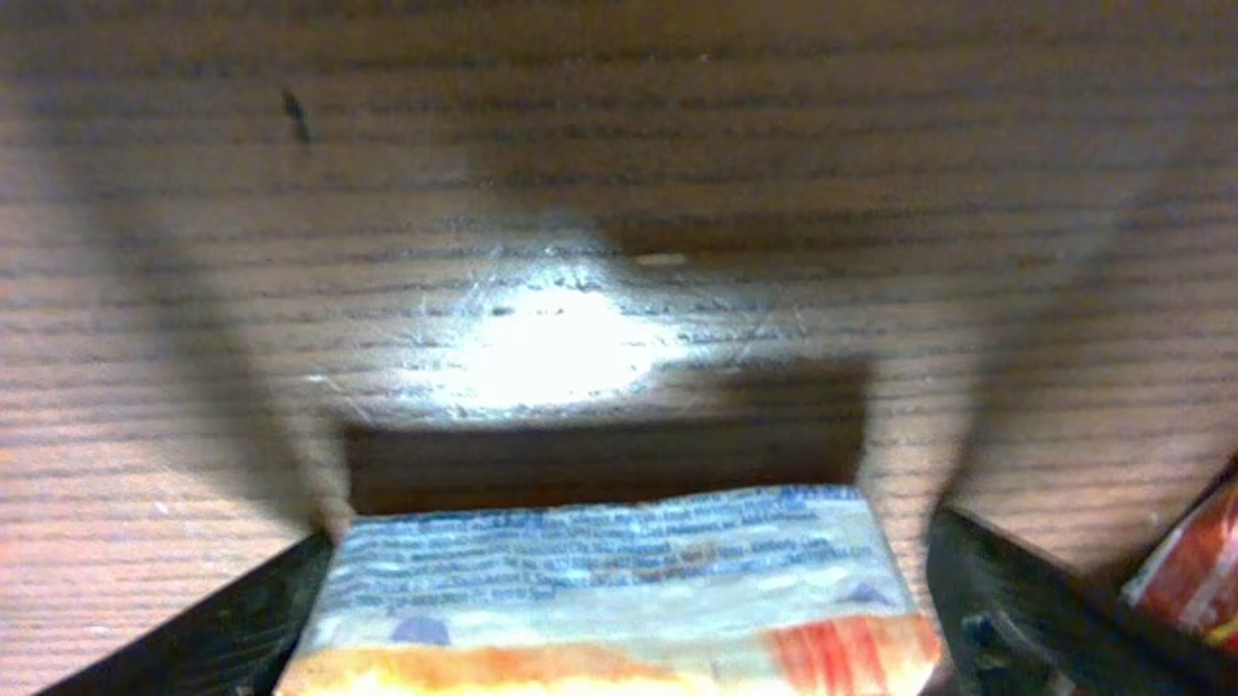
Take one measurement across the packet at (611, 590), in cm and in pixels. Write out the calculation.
Real span ≈ 7.0 cm
Opposite edges: (321, 591), (903, 589)
Span in the image = √((903 − 321)² + (591 − 589)²) = 582 px
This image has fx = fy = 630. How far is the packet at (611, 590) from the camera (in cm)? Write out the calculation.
Distance = focal length × real span ÷ span in the image = 630 × 7.0 ÷ 582 = 7.6 cm
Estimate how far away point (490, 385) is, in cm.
7.5
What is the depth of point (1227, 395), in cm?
7.9
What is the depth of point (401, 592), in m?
0.07
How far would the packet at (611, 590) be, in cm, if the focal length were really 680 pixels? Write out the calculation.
Distance = focal length × real span ÷ span in the image = 680 × 7.0 ÷ 582 = 8.2 cm
